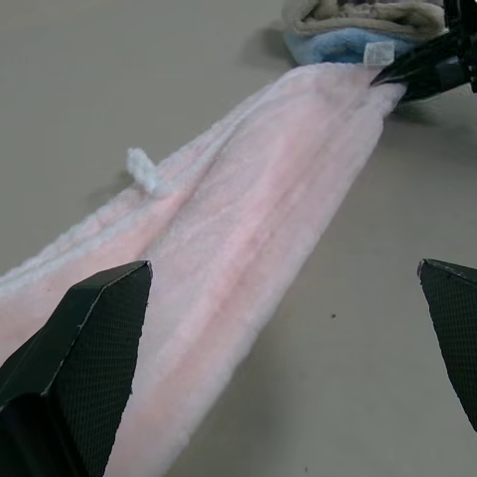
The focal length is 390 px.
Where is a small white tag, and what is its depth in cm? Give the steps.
Pixel: (380, 54)
Endpoints: (364, 54), (394, 54)
Span in the image = 394 − 364 = 30 px
True span ≈ 2.6 cm
Depth = focal length × true span ÷ span in the image = 390 × 2.6 ÷ 30 = 33.8 cm
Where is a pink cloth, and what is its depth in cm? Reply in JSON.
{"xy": [227, 219], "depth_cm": 20.0}
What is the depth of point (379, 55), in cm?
34.5
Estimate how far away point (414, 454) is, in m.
0.135
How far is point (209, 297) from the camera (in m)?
0.170
